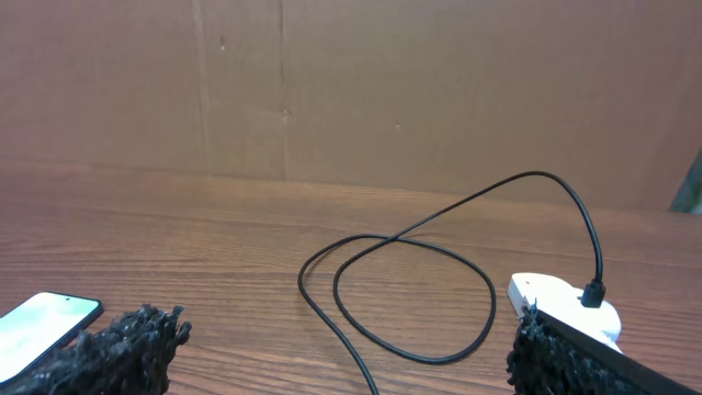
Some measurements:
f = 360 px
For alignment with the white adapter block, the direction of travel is right.
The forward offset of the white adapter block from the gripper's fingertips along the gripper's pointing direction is 16.2 centimetres.
